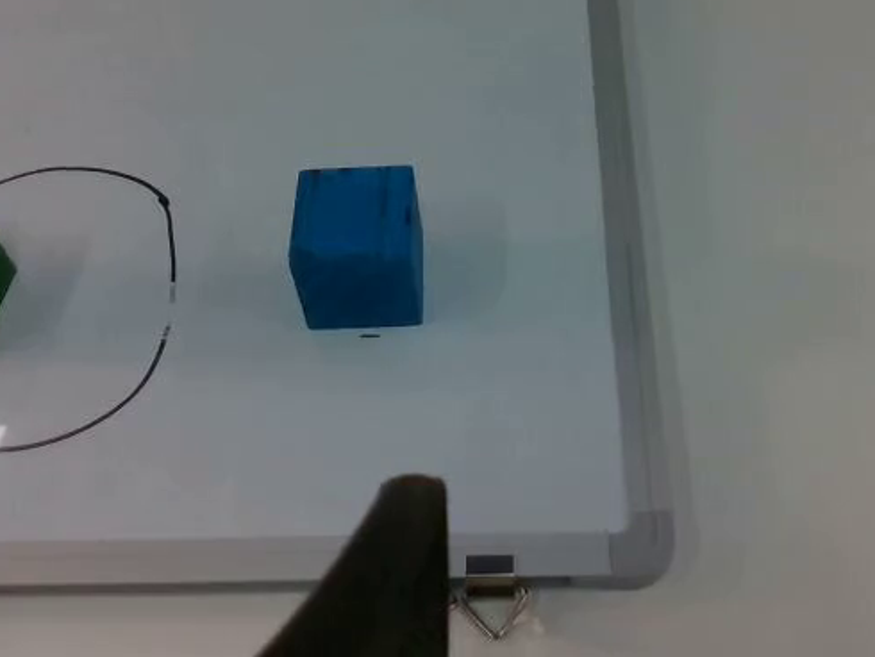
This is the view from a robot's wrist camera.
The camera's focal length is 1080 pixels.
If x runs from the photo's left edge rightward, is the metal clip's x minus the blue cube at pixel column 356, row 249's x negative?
no
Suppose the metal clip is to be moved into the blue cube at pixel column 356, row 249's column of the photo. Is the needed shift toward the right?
no
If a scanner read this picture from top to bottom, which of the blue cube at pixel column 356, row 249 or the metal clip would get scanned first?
the blue cube
